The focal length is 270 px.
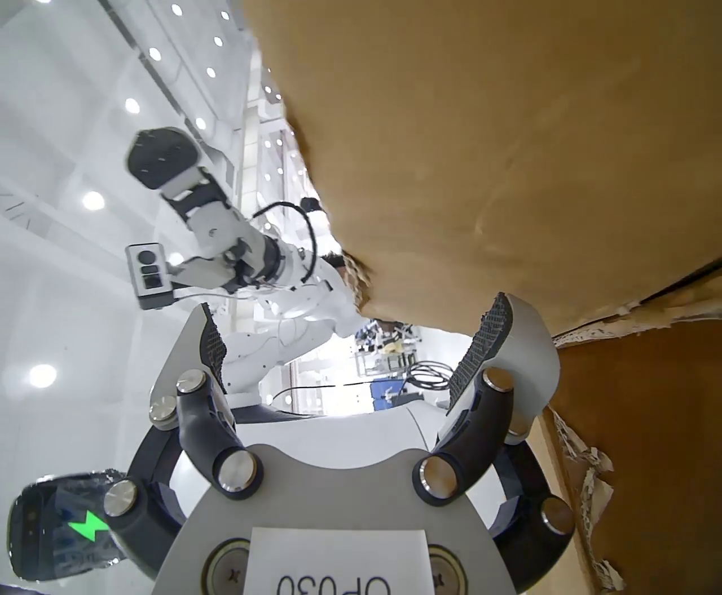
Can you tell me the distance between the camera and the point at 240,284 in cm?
29.0

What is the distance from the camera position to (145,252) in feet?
0.927

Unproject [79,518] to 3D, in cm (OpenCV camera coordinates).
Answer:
(-41.5, 36.3, 36.9)

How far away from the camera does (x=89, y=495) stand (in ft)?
1.295

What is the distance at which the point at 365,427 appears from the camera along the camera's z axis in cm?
45.1

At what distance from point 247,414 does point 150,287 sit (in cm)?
30.8

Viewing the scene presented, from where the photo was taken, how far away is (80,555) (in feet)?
1.146

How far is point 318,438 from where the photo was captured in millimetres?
438

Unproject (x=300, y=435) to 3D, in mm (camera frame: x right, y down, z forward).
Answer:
(-76, 245, 437)

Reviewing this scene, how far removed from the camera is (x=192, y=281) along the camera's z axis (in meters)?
0.284

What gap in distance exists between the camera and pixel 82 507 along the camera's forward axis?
1.238 feet

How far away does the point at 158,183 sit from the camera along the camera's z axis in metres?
0.228

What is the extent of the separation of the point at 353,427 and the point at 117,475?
1.444ft

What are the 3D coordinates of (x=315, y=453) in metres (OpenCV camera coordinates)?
(-0.049, 0.265, 0.419)
